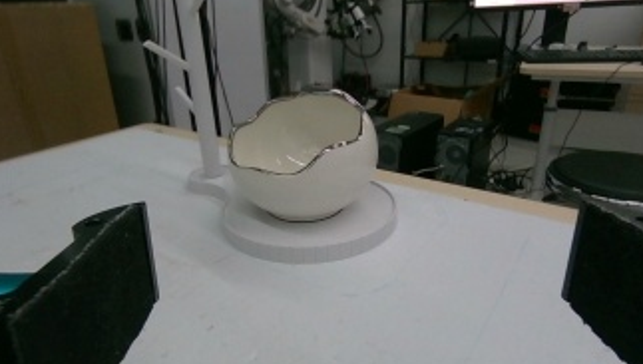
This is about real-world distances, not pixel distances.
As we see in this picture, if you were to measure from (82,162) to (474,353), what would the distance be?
582mm

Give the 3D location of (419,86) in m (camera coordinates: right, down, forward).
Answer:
(0.608, -0.594, 2.745)

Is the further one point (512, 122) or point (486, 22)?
point (486, 22)

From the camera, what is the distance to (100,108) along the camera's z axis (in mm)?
1960

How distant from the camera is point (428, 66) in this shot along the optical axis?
10.157 ft

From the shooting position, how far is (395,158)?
1641mm

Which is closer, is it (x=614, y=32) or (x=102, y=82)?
(x=102, y=82)

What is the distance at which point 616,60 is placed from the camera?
1.26m

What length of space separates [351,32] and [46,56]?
1939 millimetres

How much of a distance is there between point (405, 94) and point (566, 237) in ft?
7.46

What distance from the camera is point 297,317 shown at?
28.4 centimetres

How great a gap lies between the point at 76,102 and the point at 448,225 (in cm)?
192.0

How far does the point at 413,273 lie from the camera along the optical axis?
1.070 feet

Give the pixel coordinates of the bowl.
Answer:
[303,166]

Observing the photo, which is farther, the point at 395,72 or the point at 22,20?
the point at 395,72

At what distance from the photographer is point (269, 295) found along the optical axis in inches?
12.14

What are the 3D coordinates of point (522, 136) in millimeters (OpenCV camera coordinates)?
(1173, -265, 2560)

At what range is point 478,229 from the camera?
385mm
